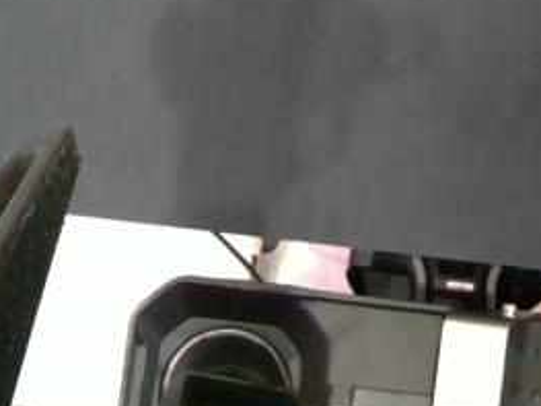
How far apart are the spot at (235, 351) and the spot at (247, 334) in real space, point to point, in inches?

0.6 inches

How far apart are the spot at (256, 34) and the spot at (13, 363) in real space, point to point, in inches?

11.9 inches

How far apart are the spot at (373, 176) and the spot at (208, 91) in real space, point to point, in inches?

4.5 inches

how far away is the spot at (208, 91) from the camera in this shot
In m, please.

0.389 metres

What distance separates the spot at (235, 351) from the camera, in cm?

47.1 centimetres

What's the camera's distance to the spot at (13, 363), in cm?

9.8 centimetres

